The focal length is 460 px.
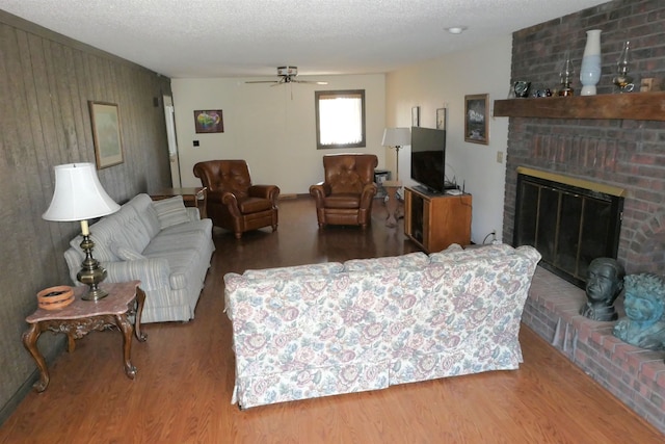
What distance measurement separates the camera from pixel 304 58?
5.54 meters

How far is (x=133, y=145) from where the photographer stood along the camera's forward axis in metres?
5.49

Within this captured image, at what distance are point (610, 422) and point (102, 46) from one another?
4.79 metres

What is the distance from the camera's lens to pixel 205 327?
364 cm

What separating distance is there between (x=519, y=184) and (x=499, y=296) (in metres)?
1.93

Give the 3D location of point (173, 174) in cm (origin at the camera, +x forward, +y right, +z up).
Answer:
(770, -265, 80)

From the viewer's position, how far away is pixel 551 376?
283 centimetres

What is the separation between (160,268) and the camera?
351cm

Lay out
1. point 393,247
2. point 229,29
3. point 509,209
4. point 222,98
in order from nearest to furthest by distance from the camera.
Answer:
1. point 229,29
2. point 509,209
3. point 393,247
4. point 222,98

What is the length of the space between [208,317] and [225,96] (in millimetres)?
5546

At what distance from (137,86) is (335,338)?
4.72 metres

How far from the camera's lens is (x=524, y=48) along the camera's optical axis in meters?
4.09

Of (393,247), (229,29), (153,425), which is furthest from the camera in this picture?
(393,247)

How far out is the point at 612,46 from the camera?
3068 millimetres

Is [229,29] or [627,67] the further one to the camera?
[229,29]

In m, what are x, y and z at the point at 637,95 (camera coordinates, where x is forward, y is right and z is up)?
(2.65, 1.75, 0.73)

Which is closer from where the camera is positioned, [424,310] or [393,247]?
[424,310]

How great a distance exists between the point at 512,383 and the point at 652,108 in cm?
174

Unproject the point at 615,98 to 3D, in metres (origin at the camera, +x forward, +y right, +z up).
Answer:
(2.82, 1.72, 0.75)

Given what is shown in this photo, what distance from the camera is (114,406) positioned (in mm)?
2691

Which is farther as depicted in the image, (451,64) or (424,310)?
(451,64)

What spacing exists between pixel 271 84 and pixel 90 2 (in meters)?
5.77

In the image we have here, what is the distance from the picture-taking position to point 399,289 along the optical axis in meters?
2.47
